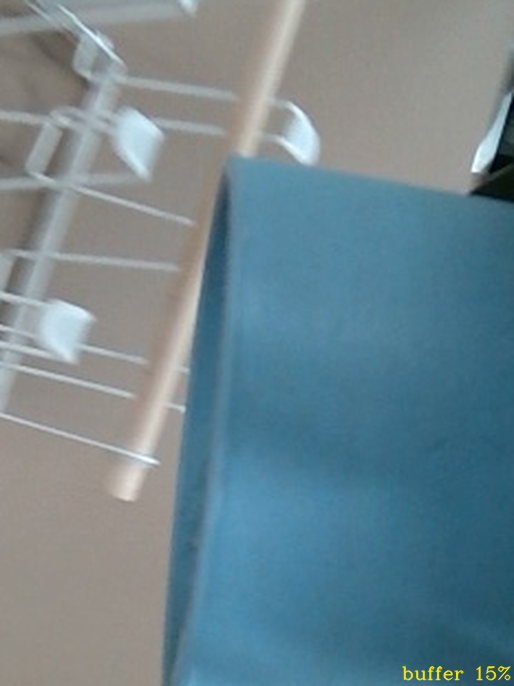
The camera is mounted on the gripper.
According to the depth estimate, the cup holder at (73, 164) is 20 inches from the camera.
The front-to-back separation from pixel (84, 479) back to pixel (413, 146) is 13 inches.
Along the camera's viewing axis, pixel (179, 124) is 23 inches out.
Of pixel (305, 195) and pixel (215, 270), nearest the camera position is pixel (305, 195).
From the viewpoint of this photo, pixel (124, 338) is 23 inches away.
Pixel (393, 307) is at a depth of 4 inches.
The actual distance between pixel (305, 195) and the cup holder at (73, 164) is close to 17 inches.
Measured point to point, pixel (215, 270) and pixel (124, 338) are 18 inches apart.
